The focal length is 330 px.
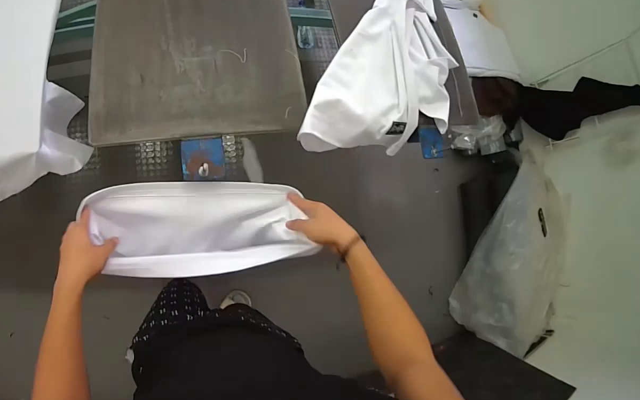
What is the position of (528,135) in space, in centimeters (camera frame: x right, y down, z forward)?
(146.7, -38.9, 190.1)

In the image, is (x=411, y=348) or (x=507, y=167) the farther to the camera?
(x=507, y=167)

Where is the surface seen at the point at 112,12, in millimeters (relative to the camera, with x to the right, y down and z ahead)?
(-388, -367, 466)

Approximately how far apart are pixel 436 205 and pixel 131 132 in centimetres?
165.8

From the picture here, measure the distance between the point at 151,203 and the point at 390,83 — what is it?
53.8 cm

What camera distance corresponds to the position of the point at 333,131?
2.070 feet

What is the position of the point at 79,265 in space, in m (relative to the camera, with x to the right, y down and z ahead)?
(-0.323, 0.099, 0.357)

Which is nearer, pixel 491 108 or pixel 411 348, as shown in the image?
pixel 411 348

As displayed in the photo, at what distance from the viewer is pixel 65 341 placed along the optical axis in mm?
298

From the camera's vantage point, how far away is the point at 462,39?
1.77m

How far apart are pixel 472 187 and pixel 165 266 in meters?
1.80

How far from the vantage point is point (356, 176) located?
1894 mm

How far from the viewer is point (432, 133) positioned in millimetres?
723

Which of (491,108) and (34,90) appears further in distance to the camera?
(491,108)

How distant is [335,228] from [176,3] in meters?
0.53

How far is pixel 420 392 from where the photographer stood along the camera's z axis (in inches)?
12.19

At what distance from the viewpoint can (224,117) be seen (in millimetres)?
542

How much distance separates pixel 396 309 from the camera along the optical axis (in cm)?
43.9

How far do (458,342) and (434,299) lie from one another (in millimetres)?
297

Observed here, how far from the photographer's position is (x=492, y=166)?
5.944 ft

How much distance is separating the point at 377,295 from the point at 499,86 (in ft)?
6.32
